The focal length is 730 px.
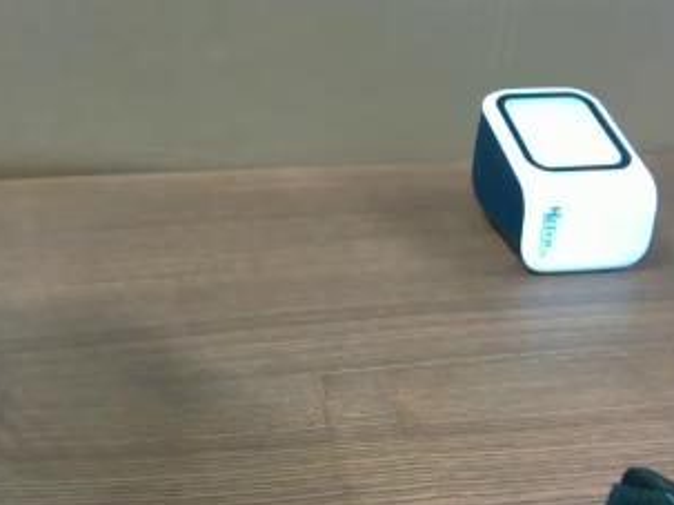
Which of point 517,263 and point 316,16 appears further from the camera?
point 316,16

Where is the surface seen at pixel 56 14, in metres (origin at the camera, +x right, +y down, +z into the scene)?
(-0.215, -0.183, 0.531)

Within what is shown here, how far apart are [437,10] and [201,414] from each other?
0.39m

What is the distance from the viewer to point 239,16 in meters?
0.56

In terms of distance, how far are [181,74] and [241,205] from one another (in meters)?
0.12

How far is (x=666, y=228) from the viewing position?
1.844 feet

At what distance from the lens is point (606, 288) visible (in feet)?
1.59

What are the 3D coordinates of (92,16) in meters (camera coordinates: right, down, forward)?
(-0.189, -0.182, 0.537)

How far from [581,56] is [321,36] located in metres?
0.22

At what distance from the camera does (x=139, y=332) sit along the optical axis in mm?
407

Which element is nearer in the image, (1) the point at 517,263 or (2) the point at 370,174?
(1) the point at 517,263

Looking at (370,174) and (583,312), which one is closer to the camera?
(583,312)

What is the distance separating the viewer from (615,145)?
508 mm

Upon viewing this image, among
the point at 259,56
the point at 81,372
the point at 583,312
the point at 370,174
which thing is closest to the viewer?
the point at 81,372

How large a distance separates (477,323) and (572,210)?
0.10 meters

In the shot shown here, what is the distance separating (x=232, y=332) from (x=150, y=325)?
4.9 centimetres

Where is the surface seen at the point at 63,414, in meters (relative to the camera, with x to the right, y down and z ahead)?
(-0.136, 0.081, 0.344)

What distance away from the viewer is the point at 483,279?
0.48m

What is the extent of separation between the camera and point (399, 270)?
0.49m

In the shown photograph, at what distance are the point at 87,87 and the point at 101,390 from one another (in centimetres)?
29.9

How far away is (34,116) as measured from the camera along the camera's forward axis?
1.863 feet

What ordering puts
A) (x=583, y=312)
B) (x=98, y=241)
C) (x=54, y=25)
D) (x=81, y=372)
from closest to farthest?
(x=81, y=372) < (x=583, y=312) < (x=98, y=241) < (x=54, y=25)

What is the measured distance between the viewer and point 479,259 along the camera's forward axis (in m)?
0.51
